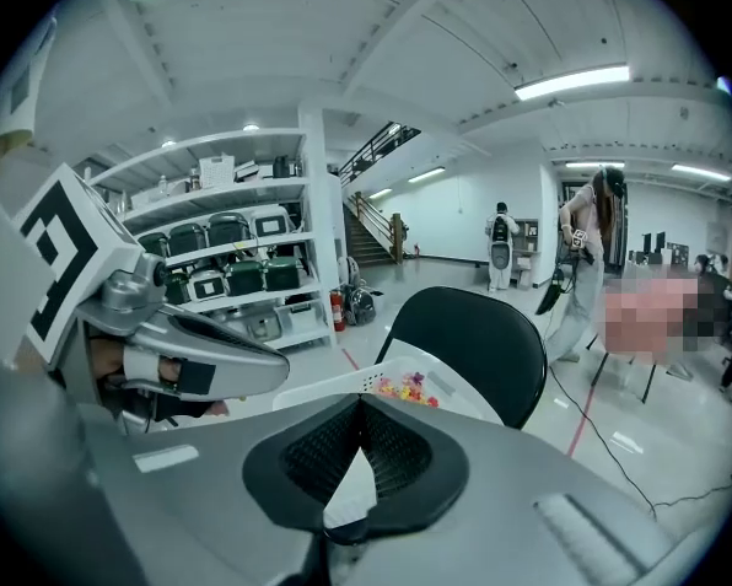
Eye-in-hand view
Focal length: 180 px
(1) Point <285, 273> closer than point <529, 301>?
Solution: Yes
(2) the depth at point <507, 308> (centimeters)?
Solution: 32 centimetres
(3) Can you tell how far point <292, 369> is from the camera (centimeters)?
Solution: 139 centimetres
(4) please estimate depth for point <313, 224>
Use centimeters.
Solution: 173 centimetres
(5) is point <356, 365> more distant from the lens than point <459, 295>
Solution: Yes
